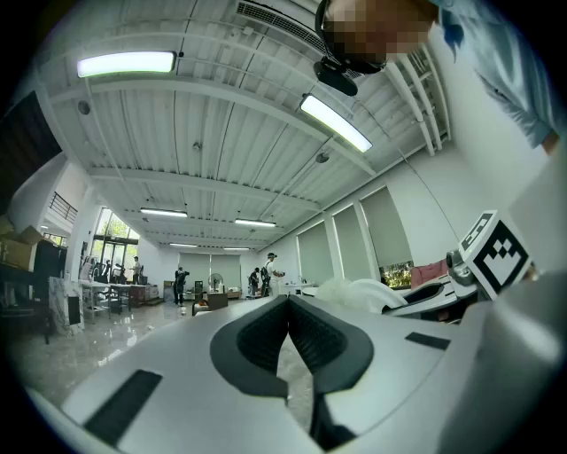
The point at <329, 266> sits 3.61 m from the camera.
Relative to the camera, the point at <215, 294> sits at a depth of 2.77 m.
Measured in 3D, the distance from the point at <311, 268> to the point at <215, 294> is 2.88 m.
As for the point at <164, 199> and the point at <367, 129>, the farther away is the point at <164, 199>.
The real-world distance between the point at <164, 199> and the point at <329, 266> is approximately 4.67 m.
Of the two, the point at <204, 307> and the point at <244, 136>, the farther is the point at <204, 307>.
